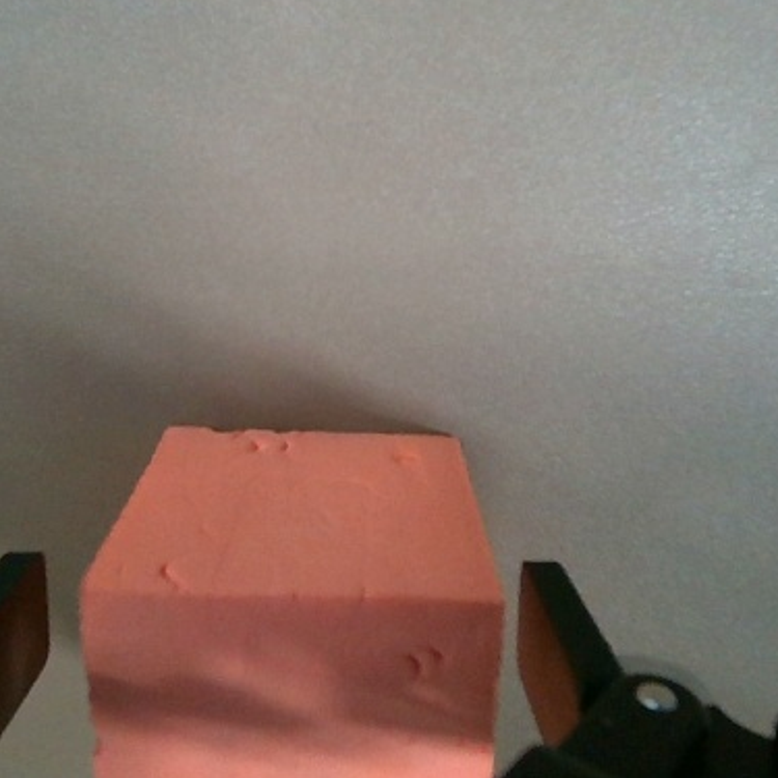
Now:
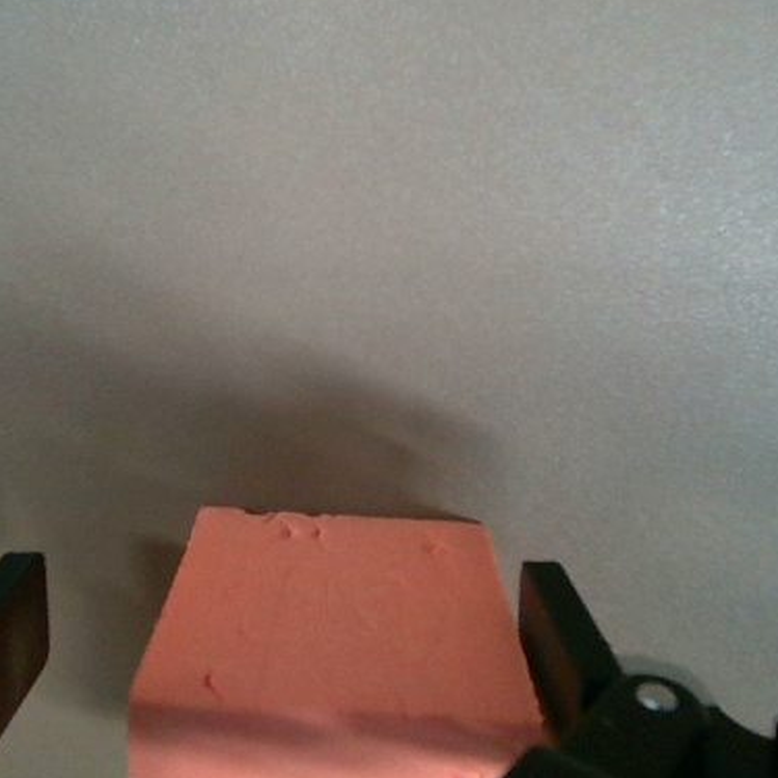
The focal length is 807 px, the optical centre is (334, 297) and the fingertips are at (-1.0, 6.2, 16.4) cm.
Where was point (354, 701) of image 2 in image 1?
[312, 586]
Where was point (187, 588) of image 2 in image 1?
[149, 493]
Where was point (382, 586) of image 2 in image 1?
[348, 490]
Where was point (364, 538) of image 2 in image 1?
[332, 450]
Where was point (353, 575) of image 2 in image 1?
[319, 482]
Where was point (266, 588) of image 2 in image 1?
[229, 493]
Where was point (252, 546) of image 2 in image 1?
[217, 458]
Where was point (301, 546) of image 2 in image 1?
[268, 458]
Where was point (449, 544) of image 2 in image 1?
[418, 454]
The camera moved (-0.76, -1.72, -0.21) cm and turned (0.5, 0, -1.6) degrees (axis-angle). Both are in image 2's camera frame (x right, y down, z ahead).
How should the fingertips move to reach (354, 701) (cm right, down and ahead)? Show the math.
Match in image 1: (312, 586)
Lens distortion: small
With the camera's turn undone = (312, 586) rotated by (-0.5, 0, 1.6) degrees = (304, 593)
Disparity in y = 593 - 701 = -108 px
Pixels from centre = 593 - 297 = 296 px
Depth = (focal length * move down - pixels from centre * move ahead) / disparity = (807 * (-1.72) - 296 * (-0.21)) / (-108) = (-1388.04 - (-62.16)) / (-108) = -1325.88 / (-108) = 12.3 cm
Right of the camera = (x - centre x) * depth / focal length = (354 - 334) * 12.3 / 807 = 0.3 cm
Down from the camera = (y - centre y) * depth / focal length = (701 - 297) * 12.3 / 807 = 6.2 cm
From the fingertips = (right, down, depth) - fingertips = (0.3, 6.2, 12.3) - (-1.0, 6.2, 16.4) = (1.3, 0.0, -4.1) cm
Between the fingers? maybe
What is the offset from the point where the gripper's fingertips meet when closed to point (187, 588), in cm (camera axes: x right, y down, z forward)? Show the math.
Match in image 1: (149, 493)
Lens distortion: small
With the camera's turn undone = (149, 493) rotated by (-0.5, 0, 1.6) degrees = (143, 495)
Disparity in y = 495 - 588 = -93 px
Pixels from centre = 495 - 297 = 198 px
Depth = (focal length * move down - pixels from centre * move ahead) / disparity = (807 * (-1.72) - 198 * (-0.21)) / (-93) = (-1388.04 - (-41.58)) / (-93) = -1346.46 / (-93) = 14.5 cm
Right of the camera = (x - centre x) * depth / focal length = (187 - 334) * 14.5 / 807 = -2.6 cm
Down from the camera = (y - centre y) * depth / focal length = (588 - 297) * 14.5 / 807 = 5.2 cm
From the fingertips = (right, down, depth) - fingertips = (-2.6, 5.2, 14.5) - (-1.0, 6.2, 16.4) = (-1.6, -1.0, -1.9) cm
Between the fingers? maybe
